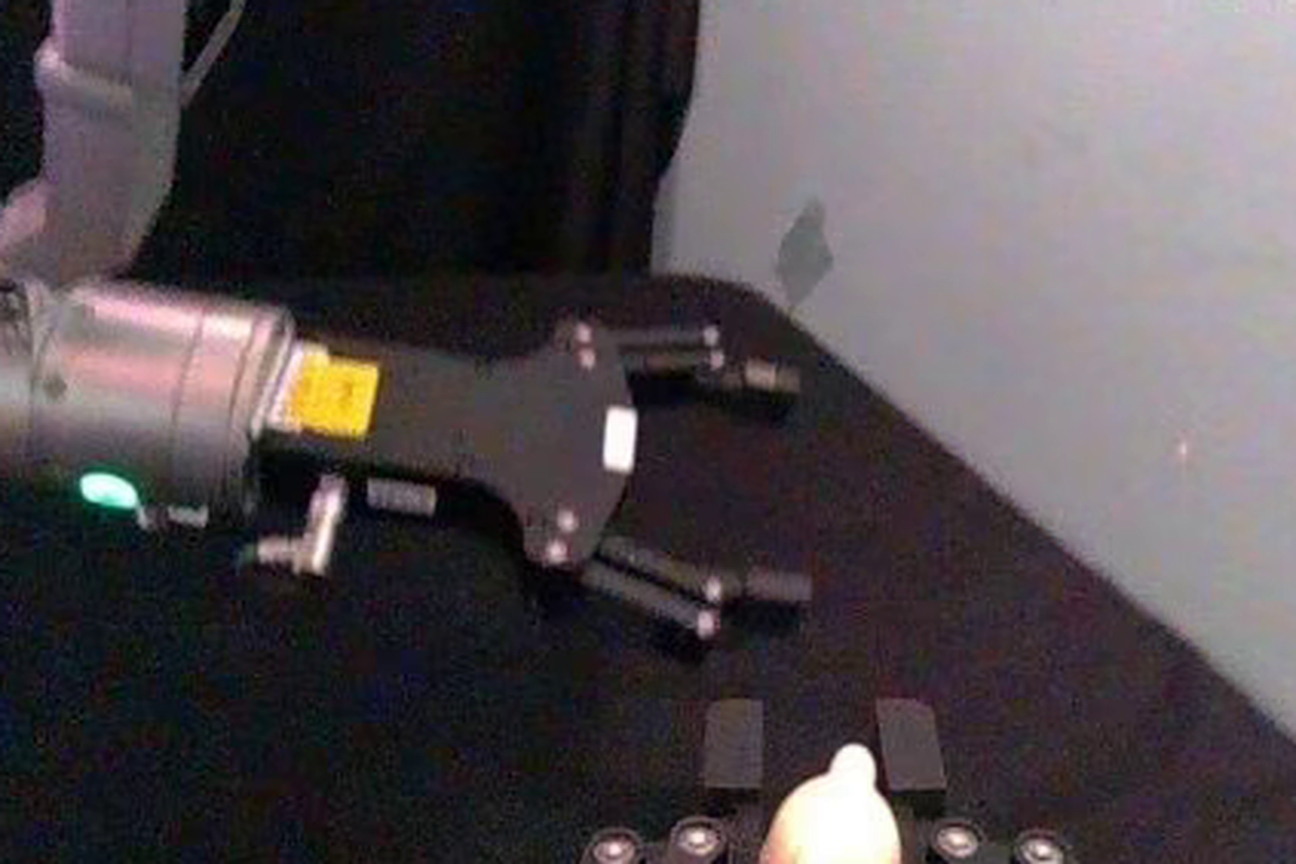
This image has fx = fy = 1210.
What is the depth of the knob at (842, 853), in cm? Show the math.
Physical size ~ 1.5 cm
Edge pixels: (761, 853), (902, 853)
Size in pixels = 902 - 761 = 141 px
Depth = focal length * physical size / size in pixels = 1210 * 1.5 / 141 = 12.9 cm
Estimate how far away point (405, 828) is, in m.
0.366
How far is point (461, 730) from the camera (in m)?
0.410
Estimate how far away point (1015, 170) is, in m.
0.611
